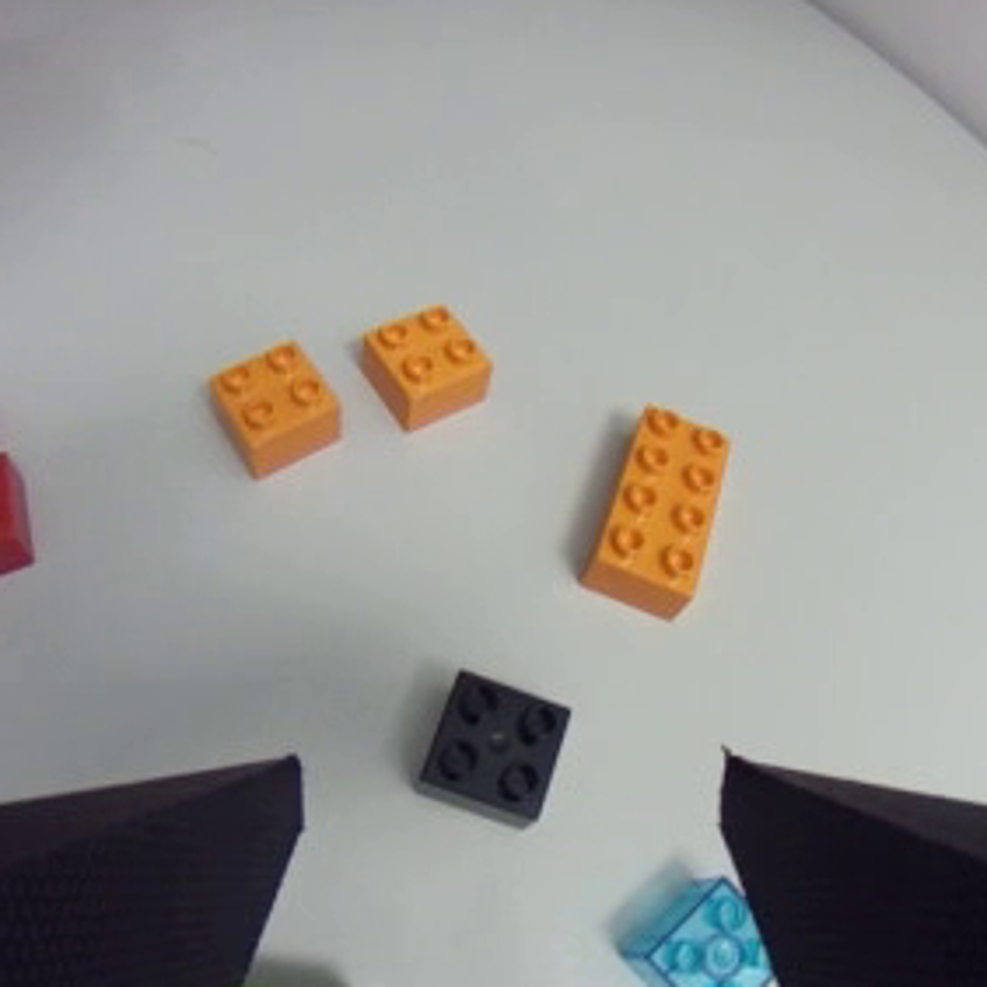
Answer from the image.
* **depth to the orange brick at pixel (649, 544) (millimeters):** 229
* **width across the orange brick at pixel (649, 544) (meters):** 0.029
